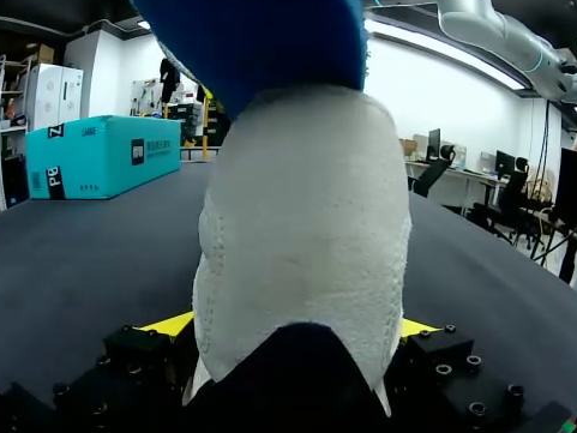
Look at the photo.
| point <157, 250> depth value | 23 centimeters |
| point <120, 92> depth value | 281 centimeters |
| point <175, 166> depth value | 71 centimeters |
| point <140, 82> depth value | 279 centimeters |
